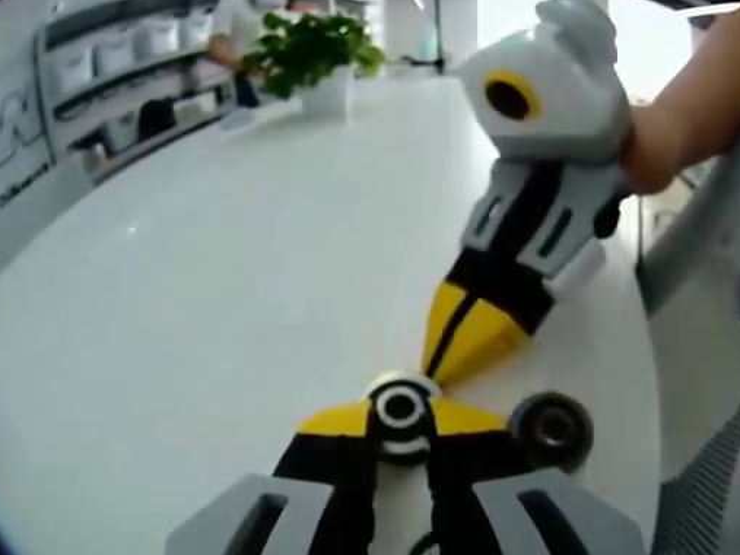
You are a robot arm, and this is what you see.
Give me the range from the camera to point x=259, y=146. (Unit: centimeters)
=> 56.1
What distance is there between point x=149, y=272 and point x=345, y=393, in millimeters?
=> 250
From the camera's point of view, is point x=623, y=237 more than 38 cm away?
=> no
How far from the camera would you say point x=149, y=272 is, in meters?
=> 0.264
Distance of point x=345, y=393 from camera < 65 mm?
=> no
